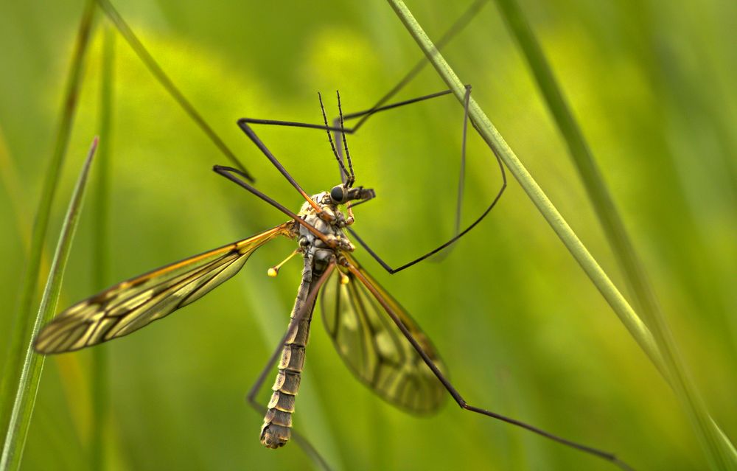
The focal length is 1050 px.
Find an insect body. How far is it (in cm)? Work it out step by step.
Location: (301, 304)
Edges: (272, 446), (336, 187)
Span in the image = √((336 - 272)² + (446 - 187)²) = 267 px
True span ≈ 1.8 cm
Distance from the camera = focal length · true span / span in the image = 1050 · 1.8 / 267 = 7.1 cm
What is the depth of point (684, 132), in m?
0.090
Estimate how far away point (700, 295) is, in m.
0.089
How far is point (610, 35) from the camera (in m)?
0.096
